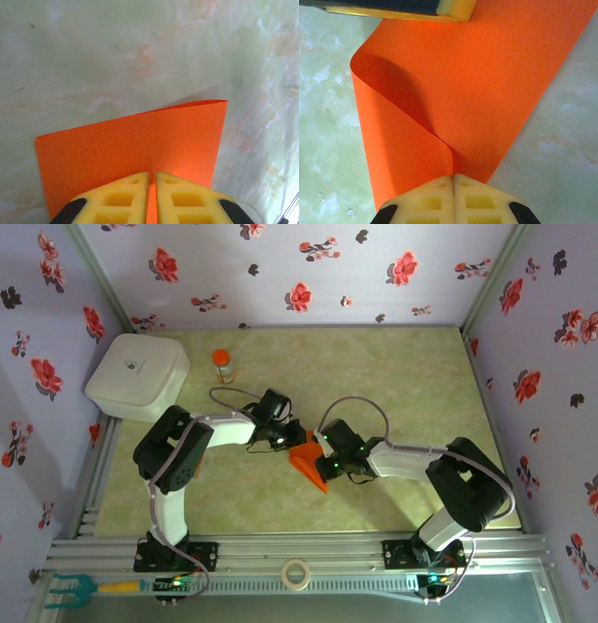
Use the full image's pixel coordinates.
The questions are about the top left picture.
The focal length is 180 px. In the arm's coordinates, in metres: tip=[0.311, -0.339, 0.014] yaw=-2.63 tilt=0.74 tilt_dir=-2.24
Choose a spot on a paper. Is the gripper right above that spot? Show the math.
Paper: pixel (131, 145)
Spot straight below the gripper: (151, 169)
Error right in the image ≈ -0.013 m
Error up in the image ≈ 0.018 m
Image right, in the arm's axes = (cos(yaw), sin(yaw)) = (cos(-2.63), sin(-2.63)) = (-0.872, -0.490)
Image up, in the arm's axes = (-sin(yaw), cos(yaw)) = (0.490, -0.872)
Move = error right × image right + error up × image up = -0.013 × (-0.872, -0.490) + 0.018 × (0.490, -0.872) = (0.020, -0.009) m
Target = tip + move = (0.311, -0.339) + (0.020, -0.009) = (0.331, -0.348) m
Distance to move = √(0.020² + (-0.009)²) = 0.022 m
Lined up (within 0.02 m)? 0.022 ≥ 0.02, so no
